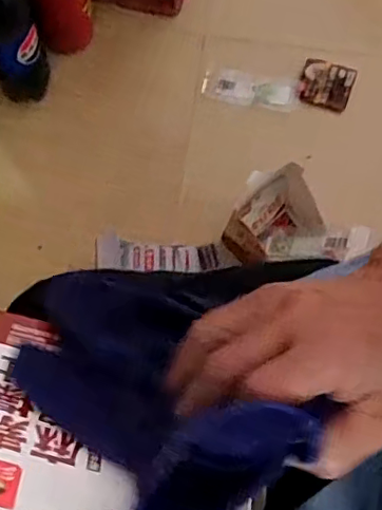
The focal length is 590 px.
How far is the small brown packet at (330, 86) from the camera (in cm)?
94.2
